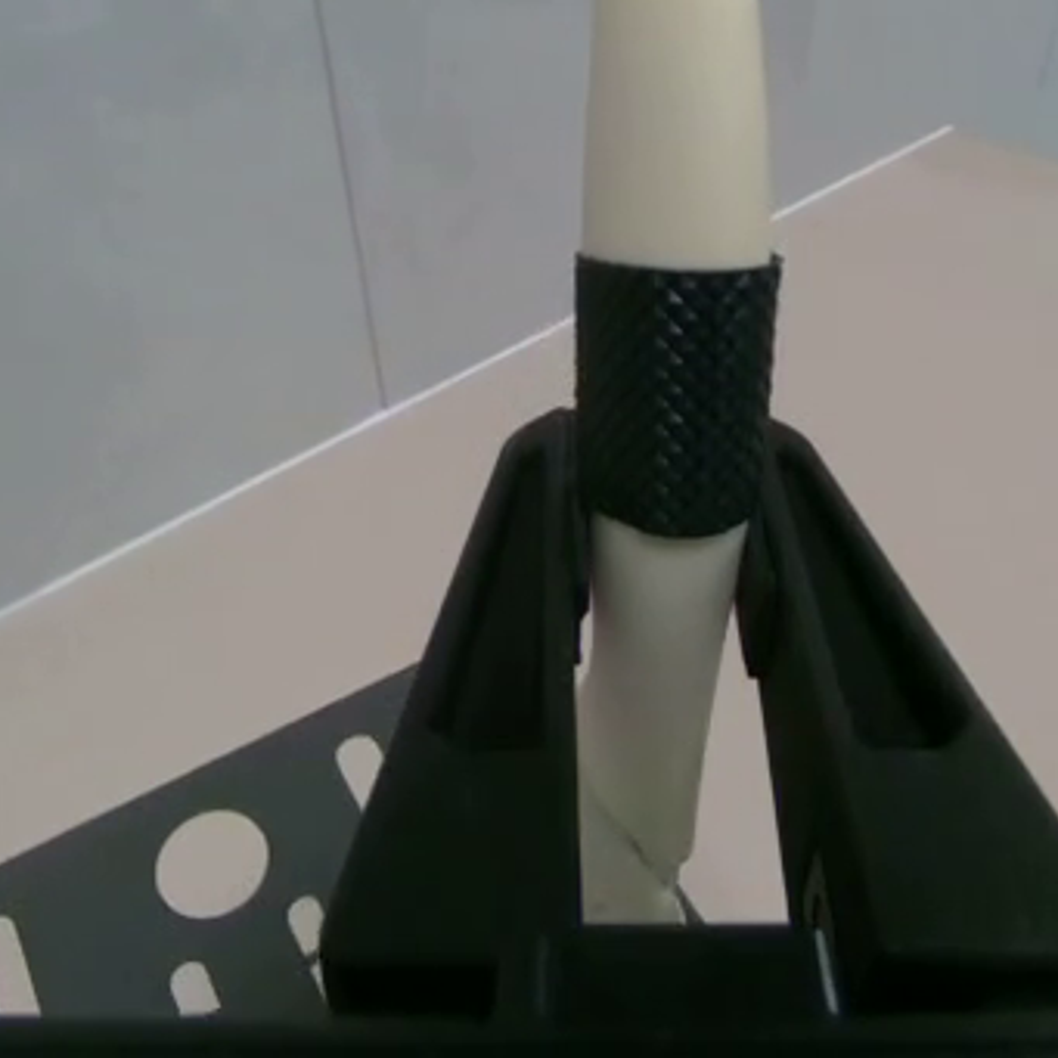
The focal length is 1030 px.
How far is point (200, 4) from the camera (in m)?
0.38
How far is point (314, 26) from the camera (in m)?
0.41
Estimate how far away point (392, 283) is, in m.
0.51
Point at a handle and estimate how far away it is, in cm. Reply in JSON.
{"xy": [677, 283], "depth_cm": 10.0}
